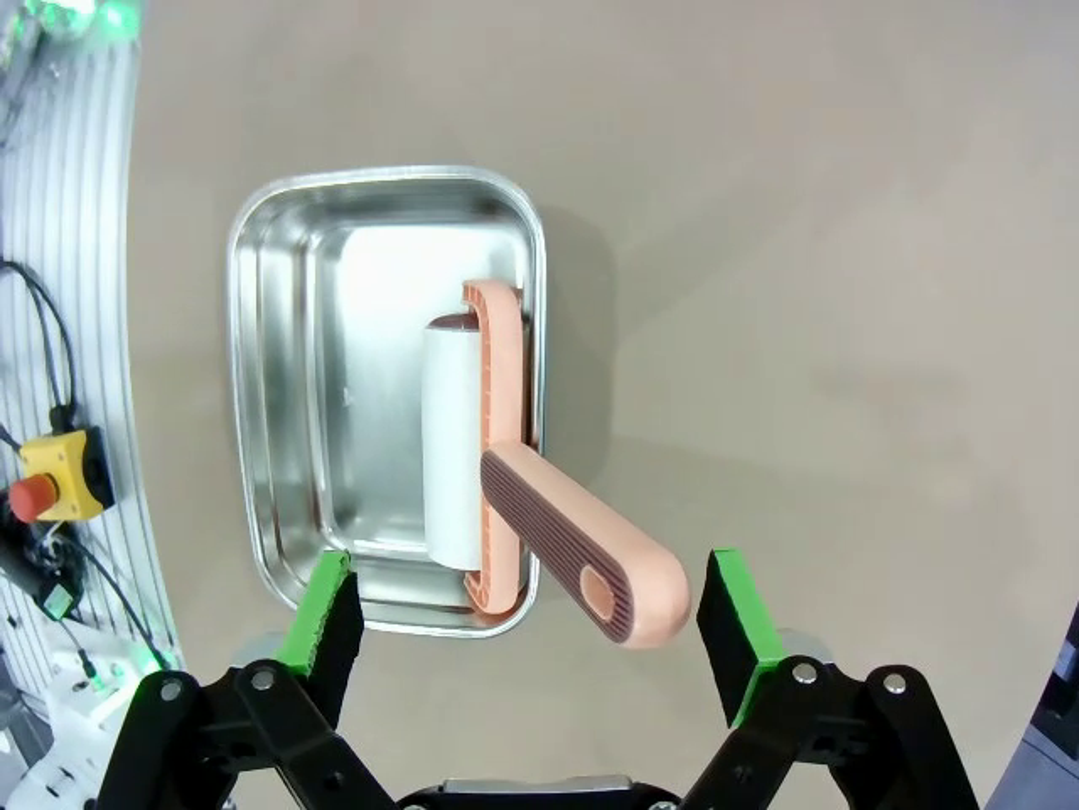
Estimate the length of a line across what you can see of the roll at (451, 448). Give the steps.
True size ≈ 10.4 cm
Endpoints: (451, 316), (451, 567)
Apparent size = 567 - 316 = 251 px
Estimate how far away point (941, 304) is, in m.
0.250
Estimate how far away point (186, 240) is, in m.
0.277
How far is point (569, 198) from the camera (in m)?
0.258
